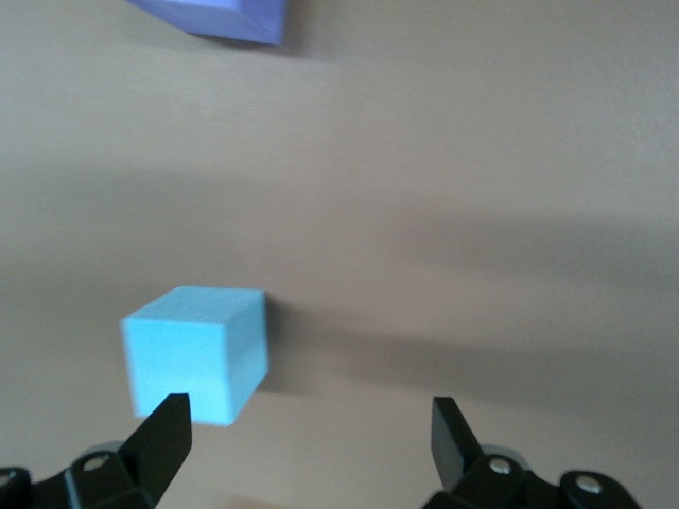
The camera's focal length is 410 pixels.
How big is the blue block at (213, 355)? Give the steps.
True size ≈ 8.5 cm
Endpoints: (126, 355), (266, 355)
Apparent size = 266 - 126 = 140 px
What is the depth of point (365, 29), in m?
0.221
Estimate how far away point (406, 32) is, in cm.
21.8
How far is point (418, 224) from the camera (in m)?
0.243
